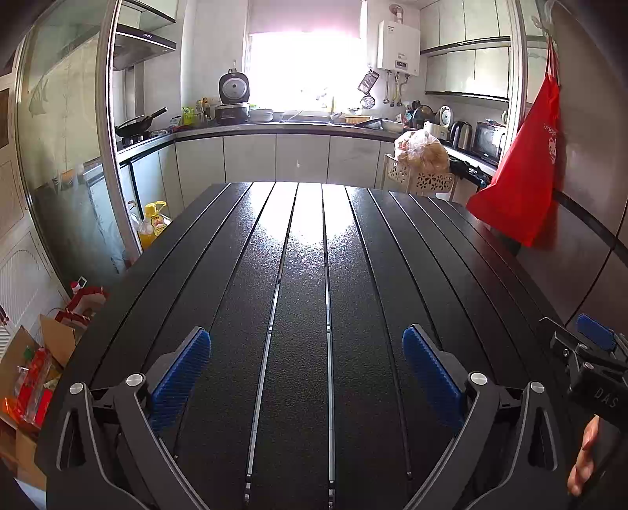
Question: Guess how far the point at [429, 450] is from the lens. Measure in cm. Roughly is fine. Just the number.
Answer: 13

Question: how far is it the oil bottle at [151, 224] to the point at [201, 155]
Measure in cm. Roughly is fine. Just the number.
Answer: 100

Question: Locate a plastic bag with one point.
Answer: [422, 161]

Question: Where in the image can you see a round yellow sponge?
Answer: No round yellow sponge in view.

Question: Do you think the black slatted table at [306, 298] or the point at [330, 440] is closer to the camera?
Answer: point at [330, 440]

